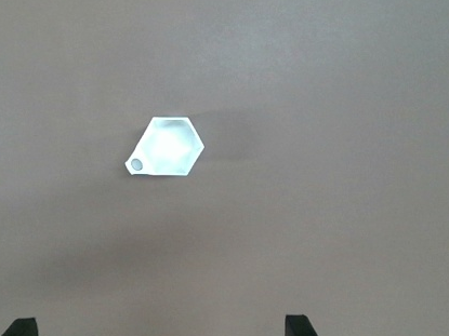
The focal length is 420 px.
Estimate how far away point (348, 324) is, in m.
0.68
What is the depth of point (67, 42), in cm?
63.3
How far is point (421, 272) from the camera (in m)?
0.66
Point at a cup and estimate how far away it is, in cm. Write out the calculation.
Location: (166, 148)
Opposite edges: (135, 146), (203, 146)
Size in pixels = 203 - 135 = 68 px
Physical size ≈ 10.6 cm
Depth = focal length × physical size / size in pixels = 420 × 10.6 / 68 = 65.5 cm
